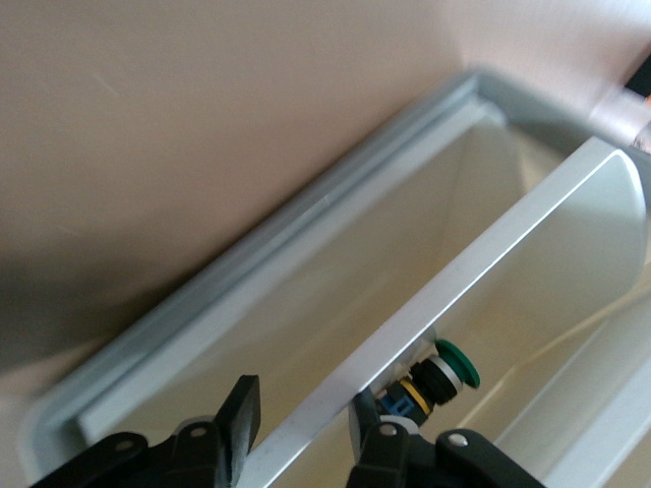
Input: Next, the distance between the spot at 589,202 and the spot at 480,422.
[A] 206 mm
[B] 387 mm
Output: A
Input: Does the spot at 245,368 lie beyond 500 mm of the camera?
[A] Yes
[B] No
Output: B
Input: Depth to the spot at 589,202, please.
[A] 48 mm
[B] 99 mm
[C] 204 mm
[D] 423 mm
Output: C
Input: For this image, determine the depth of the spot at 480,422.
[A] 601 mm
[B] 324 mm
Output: B
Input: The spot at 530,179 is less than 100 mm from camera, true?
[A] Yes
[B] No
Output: B
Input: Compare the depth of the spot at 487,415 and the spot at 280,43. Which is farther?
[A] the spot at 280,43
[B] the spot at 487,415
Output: B
